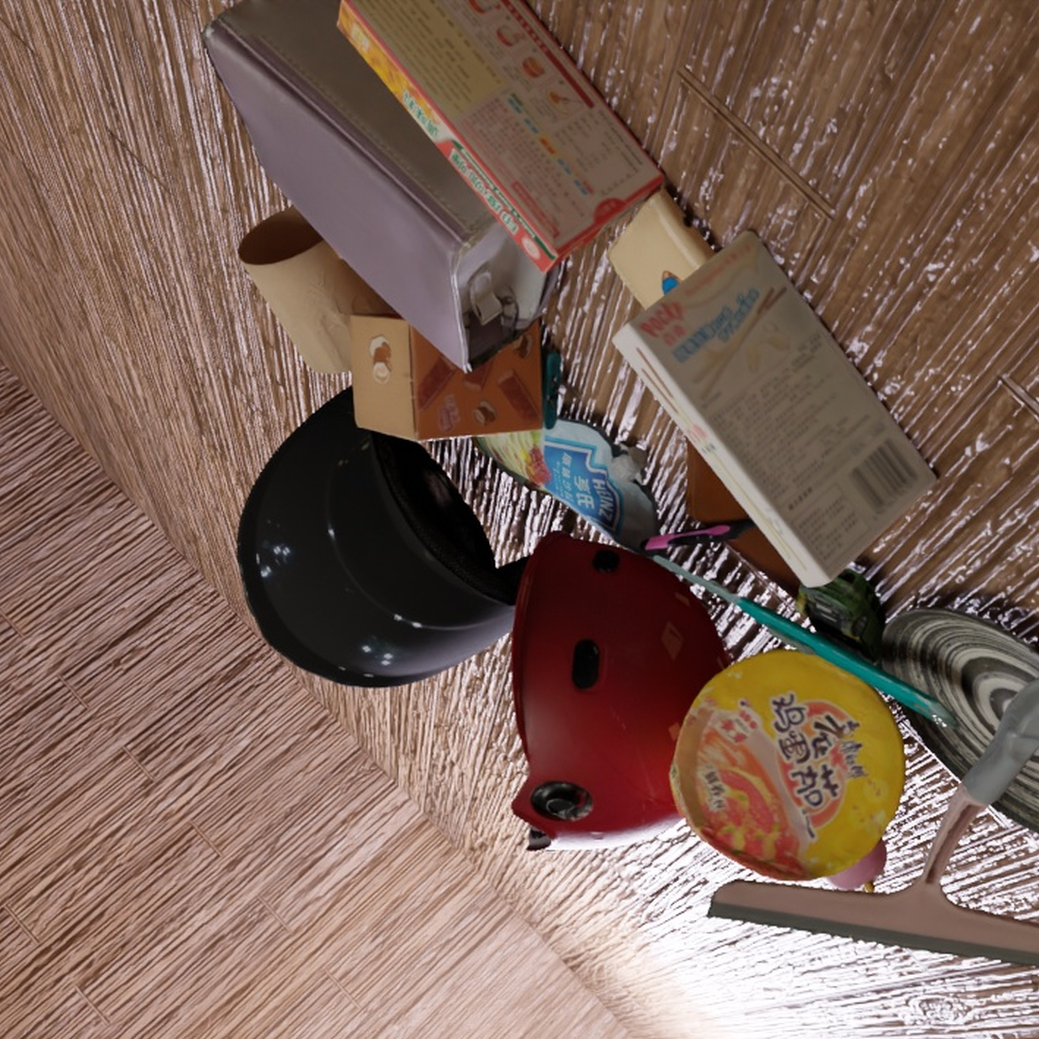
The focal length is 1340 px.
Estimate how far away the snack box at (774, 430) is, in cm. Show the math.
Edges: (677, 283), (877, 538)
Actual span ~ 15.7 cm
Apparent span = sqrt((877 - 677)**2 + (538 - 283)**2) = 324 px
Distance from the camera = focal length * actual span / apparent span = 1340 * 15.7 / 324 = 64.9 cm
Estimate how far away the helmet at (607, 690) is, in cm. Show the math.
Edges: (619, 546), (619, 844)
Actual span ~ 20.7 cm
Apparent span = 844 - 546 = 298 px
Distance from the camera = focal length * actual span / apparent span = 1340 * 20.7 / 298 = 93.1 cm
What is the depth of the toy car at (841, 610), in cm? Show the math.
Edges: (853, 568), (853, 651)
Actual span ~ 4.9 cm
Apparent span = 651 - 568 = 83 px
Distance from the camera = focal length * actual span / apparent span = 1340 * 4.9 / 83 = 79.1 cm
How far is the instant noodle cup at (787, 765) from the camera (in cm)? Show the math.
Edges: (669, 772), (905, 771)
Actual span ~ 14.9 cm
Apparent span = sqrt((905 - 669)**2 + (772 - 771)**2) = 236 px
Distance from the camera = focal length * actual span / apparent span = 1340 * 14.9 / 236 = 84.6 cm
